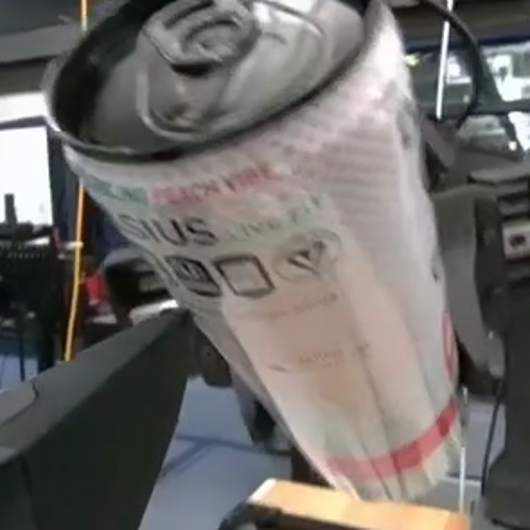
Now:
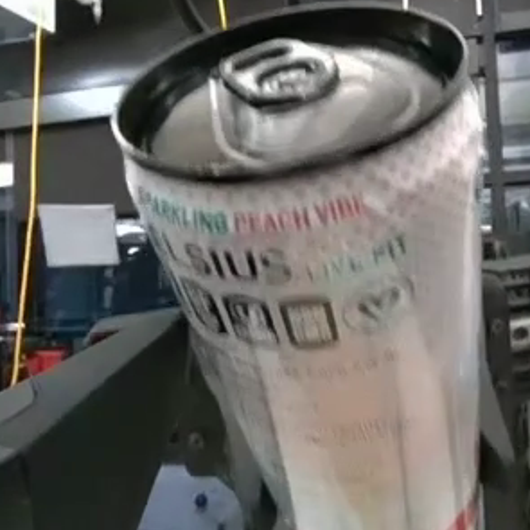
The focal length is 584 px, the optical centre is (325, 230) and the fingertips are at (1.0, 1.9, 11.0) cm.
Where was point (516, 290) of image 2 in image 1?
[510, 199]
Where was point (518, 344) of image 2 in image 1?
[514, 251]
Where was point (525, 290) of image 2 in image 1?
[521, 198]
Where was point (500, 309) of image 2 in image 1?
[491, 220]
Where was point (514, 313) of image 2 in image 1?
[509, 221]
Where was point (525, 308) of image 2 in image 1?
[522, 215]
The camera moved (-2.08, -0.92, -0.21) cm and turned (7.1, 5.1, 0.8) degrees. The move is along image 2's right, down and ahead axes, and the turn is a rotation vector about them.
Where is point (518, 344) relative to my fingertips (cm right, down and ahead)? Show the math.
In image 1: (514, 251)
Lens distortion: small
With the camera's turn undone = (514, 251) rotated by (-7.1, -5.1, -0.8) degrees = (461, 321)
Disparity in x = 461 - 518 = -57 px
Pixels from centre = 461 - 325 = 136 px
Depth = (focal length × move right - pixels from centre × move ahead) / disparity = (584 × (-2.08) - 136 × (-0.21)) / (-57) = (-1214.72 - (-28.56)) / (-57) = -1186.16 / (-57) = 20.8 cm
Right of the camera = (x - centre x) × depth / focal length = (518 - 325) × 20.8 / 584 = 6.9 cm
Down from the camera = (y - centre y) × depth / focal length = (344 - 230) × 20.8 / 584 = 4.1 cm
From the fingertips = (right, down, depth) - fingertips = (6.9, 4.1, 20.8) - (1.0, 1.9, 11.0) = (5.9, 2.2, 9.8) cm
Between the fingers? no
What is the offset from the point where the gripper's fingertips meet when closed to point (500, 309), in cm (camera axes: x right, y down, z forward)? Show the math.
In image 1: (491, 220)
Lens distortion: small
With the camera's turn undone = (491, 220) rotated by (-7.1, -5.1, -0.8) degrees = (437, 290)
Disparity in x = 437 - 500 = -63 px
Pixels from centre = 437 - 325 = 112 px
Depth = (focal length × move right - pixels from centre × move ahead) / disparity = (584 × (-2.08) - 112 × (-0.21)) / (-63) = (-1214.72 - (-23.52)) / (-63) = -1191.2 / (-63) = 18.9 cm
Right of the camera = (x - centre x) × depth / focal length = (500 - 325) × 18.9 / 584 = 5.7 cm
Down from the camera = (y - centre y) × depth / focal length = (309 - 230) × 18.9 / 584 = 2.6 cm
From the fingertips = (right, down, depth) - fingertips = (5.7, 2.6, 18.9) - (1.0, 1.9, 11.0) = (4.7, 0.7, 7.9) cm
Between the fingers? no
